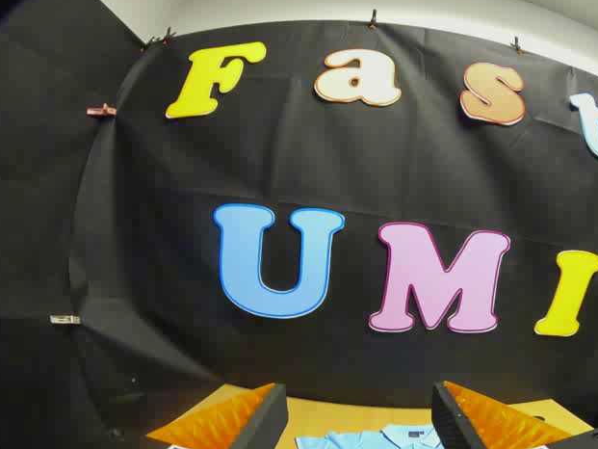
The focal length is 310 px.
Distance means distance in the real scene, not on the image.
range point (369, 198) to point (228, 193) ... 35.6 cm
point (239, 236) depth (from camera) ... 76.3 cm
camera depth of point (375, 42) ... 79.6 cm
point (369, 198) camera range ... 72.5 cm
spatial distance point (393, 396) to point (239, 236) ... 67.8 cm
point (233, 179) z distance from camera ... 78.6 cm
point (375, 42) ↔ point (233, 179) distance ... 64.5 cm
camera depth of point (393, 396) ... 74.3 cm
